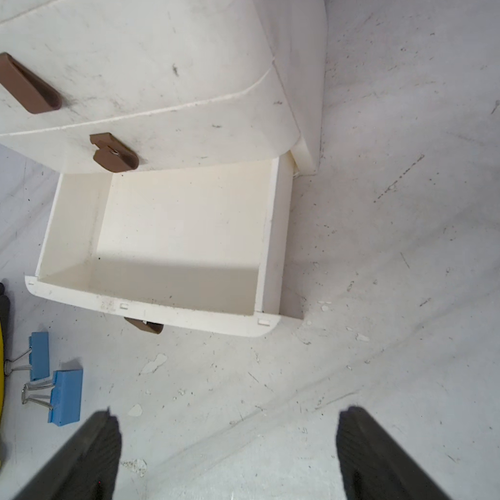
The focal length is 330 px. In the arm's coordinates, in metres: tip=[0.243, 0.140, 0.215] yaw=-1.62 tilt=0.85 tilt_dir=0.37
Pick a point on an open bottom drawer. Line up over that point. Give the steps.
Open bottom drawer: at (157, 308)
Where the gripper would land: (327, 376)
Error right in the image ≈ -0.119 m
Error up in the image ≈ 0.048 m
Image right, in the arm's axes = (cos(yaw), sin(yaw)) = (cos(-1.62), sin(-1.62)) = (-0.049, -0.999)
Image up, in the arm's axes = (-sin(yaw), cos(yaw)) = (0.999, -0.049)
Move = error right × image right + error up × image up = -0.119 × (-0.049, -0.999) + 0.048 × (0.999, -0.049) = (0.054, 0.117) m
Target = tip + move = (0.243, 0.140) + (0.054, 0.117) = (0.297, 0.257) m
Distance to move = √(0.054² + 0.117²) = 0.129 m
Lined up to begin with (within 0.02 m)? 0.129 ≥ 0.02, so no
